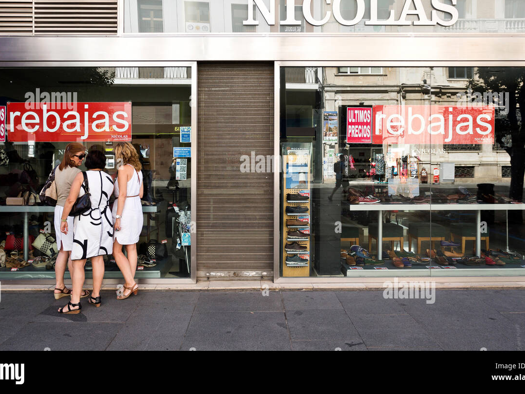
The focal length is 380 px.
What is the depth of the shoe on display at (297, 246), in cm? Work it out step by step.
Endpoints: (284, 247), (307, 247)
Actual size ≈ 34.7 cm
Size in the image = 307 - 284 = 23 px
Distance = focal length × actual size / size in the image = 380 × 34.7 / 23 = 573.3 cm
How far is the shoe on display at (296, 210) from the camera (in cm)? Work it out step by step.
Endpoints: (285, 209), (308, 209)
Actual size ≈ 35.8 cm
Size in the image = 308 - 285 = 23 px
Distance = focal length × actual size / size in the image = 380 × 35.8 / 23 = 591.5 cm
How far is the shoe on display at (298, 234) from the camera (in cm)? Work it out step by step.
Endpoints: (287, 234), (309, 234)
Actual size ≈ 34.7 cm
Size in the image = 309 - 287 = 22 px
Distance = focal length × actual size / size in the image = 380 × 34.7 / 22 = 599.4 cm
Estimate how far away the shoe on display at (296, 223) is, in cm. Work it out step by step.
Endpoints: (286, 223), (308, 222)
Actual size ≈ 34.6 cm
Size in the image = √((308 - 286)² + (223 - 222)²) = 22 px
Distance = focal length × actual size / size in the image = 380 × 34.6 / 22 = 597.6 cm
